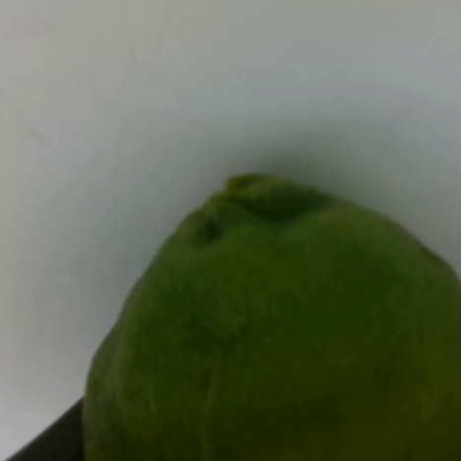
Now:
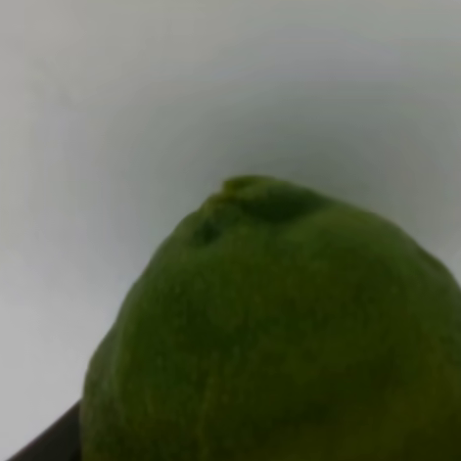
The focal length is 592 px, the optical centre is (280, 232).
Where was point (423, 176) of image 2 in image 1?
[459, 210]
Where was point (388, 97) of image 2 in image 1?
[412, 116]
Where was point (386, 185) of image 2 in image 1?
[414, 223]
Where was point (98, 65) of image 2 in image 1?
[59, 94]
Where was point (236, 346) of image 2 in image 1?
moved
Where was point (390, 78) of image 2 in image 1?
[413, 93]
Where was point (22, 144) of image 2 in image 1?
out of view
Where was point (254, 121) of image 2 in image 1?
[252, 153]
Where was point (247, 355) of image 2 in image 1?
moved
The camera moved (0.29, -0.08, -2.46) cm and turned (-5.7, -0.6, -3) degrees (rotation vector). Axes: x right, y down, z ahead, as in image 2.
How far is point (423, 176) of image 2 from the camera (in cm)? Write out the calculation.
Same point in image 1: (459, 210)
Lens distortion: small
Corrected for the turn = (459, 210) rotated by (5.7, 0.6, 3) degrees = (470, 160)
Disparity in x = 470 − 423 = 47 px
Pixels from centre = 470 − 280 = 190 px
Depth = (focal length × move right − pixels from centre × move ahead) / disparity = (592 × 0.29 − 190 × (-2.46)) / 47 = (171.68 − (-467.4)) / 47 = 639.08 / 47 = 13.6 cm
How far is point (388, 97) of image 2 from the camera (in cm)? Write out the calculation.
Same point in image 1: (412, 116)
Lens distortion: small
Corrected for the turn = (412, 116) rotated by (5.7, 0.6, 3) degrees = (429, 61)
Disparity in x = 429 − 388 = 41 px
Pixels from centre = 429 − 280 = 149 px
Depth = (focal length × move right − pixels from centre × move ahead) / disparity = (592 × 0.29 − 149 × (-2.46)) / 41 = (171.68 − (-366.54)) / 41 = 538.22 / 41 = 13.1 cm
